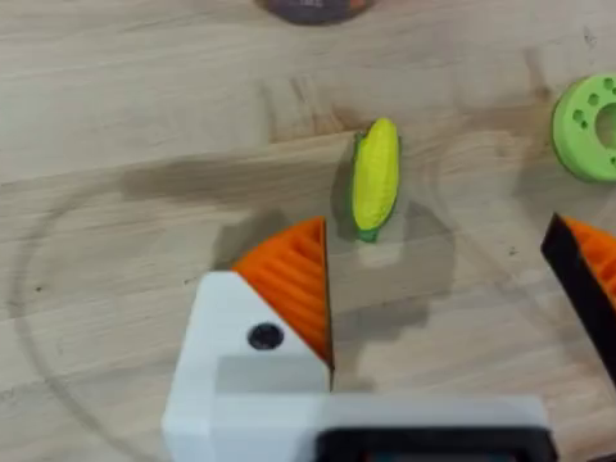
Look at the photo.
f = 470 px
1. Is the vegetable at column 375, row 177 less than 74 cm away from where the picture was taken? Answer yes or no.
yes
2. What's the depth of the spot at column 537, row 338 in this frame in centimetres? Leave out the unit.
39.0
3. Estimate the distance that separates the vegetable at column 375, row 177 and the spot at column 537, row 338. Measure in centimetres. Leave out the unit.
20.1
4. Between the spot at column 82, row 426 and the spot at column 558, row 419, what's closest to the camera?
spot at column 82, row 426
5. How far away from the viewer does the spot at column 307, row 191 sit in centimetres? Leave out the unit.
36.9
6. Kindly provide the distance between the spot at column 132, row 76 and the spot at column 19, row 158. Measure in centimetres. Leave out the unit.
9.7
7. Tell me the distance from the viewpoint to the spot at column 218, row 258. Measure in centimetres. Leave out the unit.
35.5
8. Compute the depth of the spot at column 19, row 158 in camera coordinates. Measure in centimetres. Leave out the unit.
33.4
